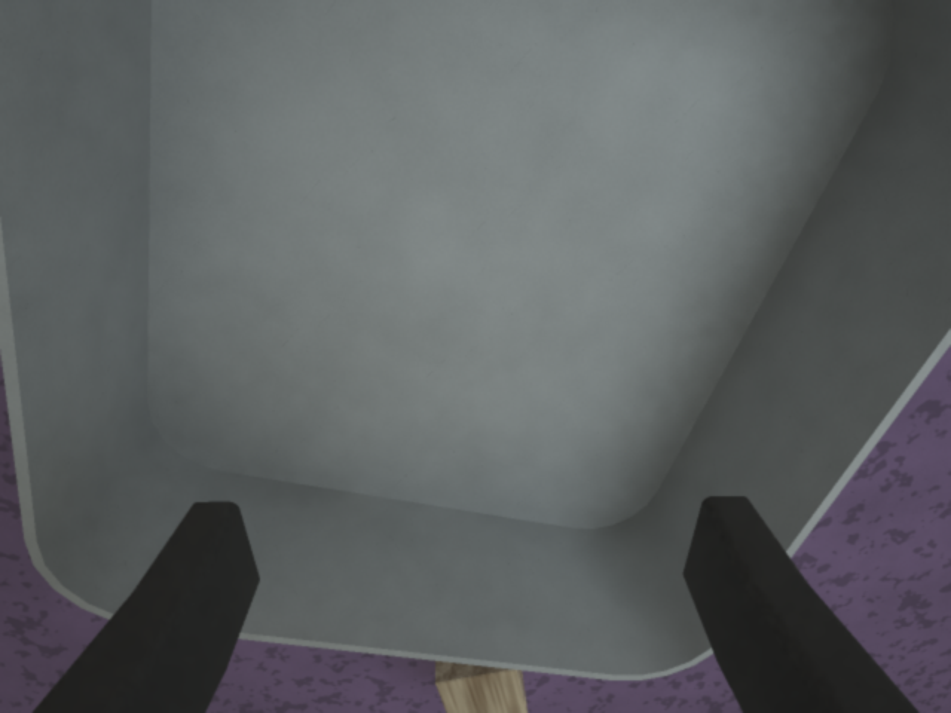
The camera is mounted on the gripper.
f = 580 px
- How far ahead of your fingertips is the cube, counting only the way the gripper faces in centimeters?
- 6.8 cm
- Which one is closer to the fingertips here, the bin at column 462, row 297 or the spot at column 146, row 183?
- the bin
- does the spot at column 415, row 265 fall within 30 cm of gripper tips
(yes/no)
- yes
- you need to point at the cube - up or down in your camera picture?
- down
